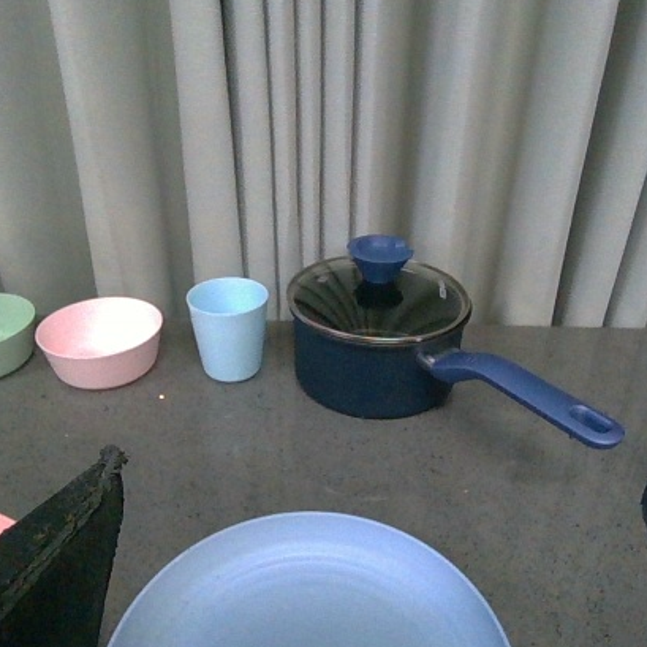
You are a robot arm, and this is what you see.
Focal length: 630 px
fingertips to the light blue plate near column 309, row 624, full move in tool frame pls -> left by 0.8 inches, down by 10.9 inches and forward by 6.7 inches
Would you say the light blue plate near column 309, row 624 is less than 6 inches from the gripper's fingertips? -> nope
